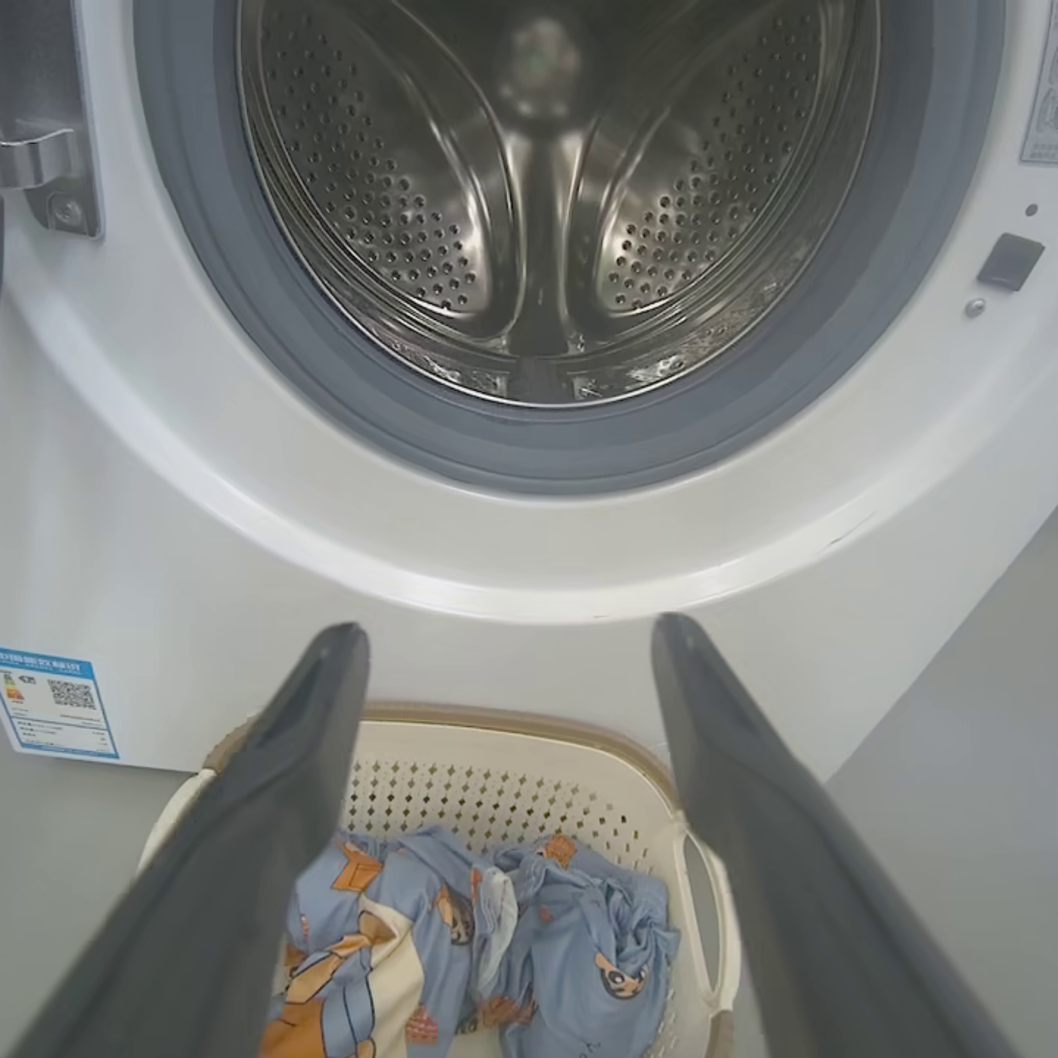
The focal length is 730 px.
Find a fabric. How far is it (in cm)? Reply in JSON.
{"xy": [578, 1004], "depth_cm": 37.2}
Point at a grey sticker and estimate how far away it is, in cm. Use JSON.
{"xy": [1048, 137], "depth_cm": 27.8}
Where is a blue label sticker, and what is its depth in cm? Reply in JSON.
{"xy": [49, 695], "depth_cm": 43.8}
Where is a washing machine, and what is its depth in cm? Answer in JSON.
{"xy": [252, 252], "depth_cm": 29.8}
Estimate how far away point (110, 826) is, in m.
0.472
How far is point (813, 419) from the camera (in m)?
0.357
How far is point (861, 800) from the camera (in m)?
0.629
